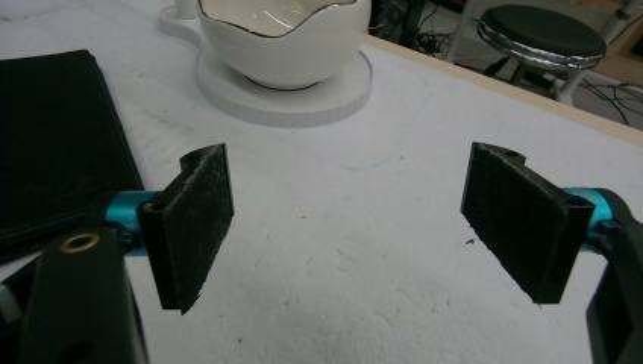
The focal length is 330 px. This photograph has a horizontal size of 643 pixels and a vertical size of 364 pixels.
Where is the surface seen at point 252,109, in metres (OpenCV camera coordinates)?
(-0.054, -0.056, 0.260)

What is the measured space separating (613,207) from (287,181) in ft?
0.575

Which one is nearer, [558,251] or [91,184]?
[558,251]

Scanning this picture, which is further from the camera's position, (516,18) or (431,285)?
(516,18)

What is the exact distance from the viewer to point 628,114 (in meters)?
1.591

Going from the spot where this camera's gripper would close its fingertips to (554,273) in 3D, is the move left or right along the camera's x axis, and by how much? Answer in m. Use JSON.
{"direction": "right", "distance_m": 0.046}

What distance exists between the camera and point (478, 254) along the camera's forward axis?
20.1 cm

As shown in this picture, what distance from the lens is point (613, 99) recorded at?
1.680m

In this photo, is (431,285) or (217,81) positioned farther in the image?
(217,81)

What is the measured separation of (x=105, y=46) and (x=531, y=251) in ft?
1.287

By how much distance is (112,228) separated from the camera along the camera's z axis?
0.079 meters

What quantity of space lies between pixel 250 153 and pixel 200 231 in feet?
0.518

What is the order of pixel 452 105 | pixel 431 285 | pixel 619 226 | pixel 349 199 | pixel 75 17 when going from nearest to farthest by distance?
pixel 619 226 < pixel 431 285 < pixel 349 199 < pixel 452 105 < pixel 75 17

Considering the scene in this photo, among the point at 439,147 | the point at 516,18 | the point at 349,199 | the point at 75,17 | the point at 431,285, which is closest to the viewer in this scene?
the point at 431,285

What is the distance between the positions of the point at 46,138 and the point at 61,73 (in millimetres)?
82

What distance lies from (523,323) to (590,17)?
5.847ft

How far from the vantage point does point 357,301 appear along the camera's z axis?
0.173m

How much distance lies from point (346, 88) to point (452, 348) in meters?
0.215

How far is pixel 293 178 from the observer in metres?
0.229

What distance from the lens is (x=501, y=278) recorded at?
0.191m

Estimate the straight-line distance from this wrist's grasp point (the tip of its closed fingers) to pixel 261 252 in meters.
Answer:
0.092

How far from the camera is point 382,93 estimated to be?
31.8cm

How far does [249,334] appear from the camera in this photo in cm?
15.6

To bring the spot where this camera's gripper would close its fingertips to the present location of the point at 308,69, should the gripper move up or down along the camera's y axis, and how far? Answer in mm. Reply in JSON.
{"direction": "up", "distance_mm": 91}

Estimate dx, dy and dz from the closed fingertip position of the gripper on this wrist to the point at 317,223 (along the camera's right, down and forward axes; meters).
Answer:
(-0.011, 0.020, 0.093)

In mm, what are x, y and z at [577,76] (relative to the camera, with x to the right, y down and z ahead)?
(1200, -492, 1533)

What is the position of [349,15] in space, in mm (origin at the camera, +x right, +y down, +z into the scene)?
(20, -114, 227)
